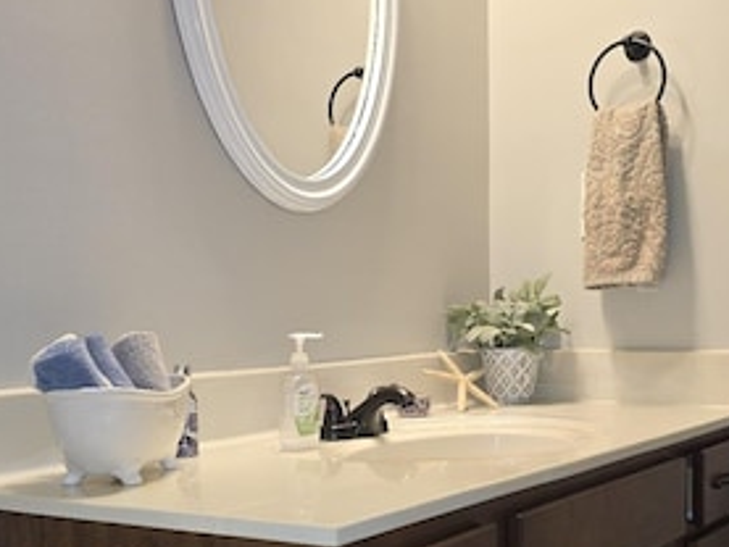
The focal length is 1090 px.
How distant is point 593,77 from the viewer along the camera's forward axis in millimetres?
2276

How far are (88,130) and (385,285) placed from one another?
0.71 meters

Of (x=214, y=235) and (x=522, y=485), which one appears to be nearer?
(x=522, y=485)

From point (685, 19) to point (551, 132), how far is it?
352 mm

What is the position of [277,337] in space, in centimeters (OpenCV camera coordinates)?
(-14, 11, 181)

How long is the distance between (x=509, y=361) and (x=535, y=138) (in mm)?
510

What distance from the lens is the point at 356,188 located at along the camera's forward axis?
2027mm

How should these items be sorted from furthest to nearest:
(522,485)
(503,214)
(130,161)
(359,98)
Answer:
(503,214) > (359,98) > (130,161) > (522,485)

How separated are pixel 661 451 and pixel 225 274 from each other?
2.44 ft

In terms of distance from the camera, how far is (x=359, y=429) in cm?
172

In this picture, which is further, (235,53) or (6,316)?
(235,53)

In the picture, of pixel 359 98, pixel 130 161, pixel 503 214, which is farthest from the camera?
pixel 503 214

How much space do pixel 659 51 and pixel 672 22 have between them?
2.3 inches

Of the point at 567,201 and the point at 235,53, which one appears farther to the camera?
the point at 567,201

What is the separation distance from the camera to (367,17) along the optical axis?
2062mm

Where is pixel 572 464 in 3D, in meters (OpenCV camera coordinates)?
(0.27, 0.25, 1.39)

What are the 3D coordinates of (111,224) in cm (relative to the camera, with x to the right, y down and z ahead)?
(-34, -6, 155)

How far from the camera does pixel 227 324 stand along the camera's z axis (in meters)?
1.71

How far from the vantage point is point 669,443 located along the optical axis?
1.69 m

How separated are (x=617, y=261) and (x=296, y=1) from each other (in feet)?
2.50

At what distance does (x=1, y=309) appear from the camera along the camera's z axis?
55.5 inches

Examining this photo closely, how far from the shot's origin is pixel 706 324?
83.3 inches

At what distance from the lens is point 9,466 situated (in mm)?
1378
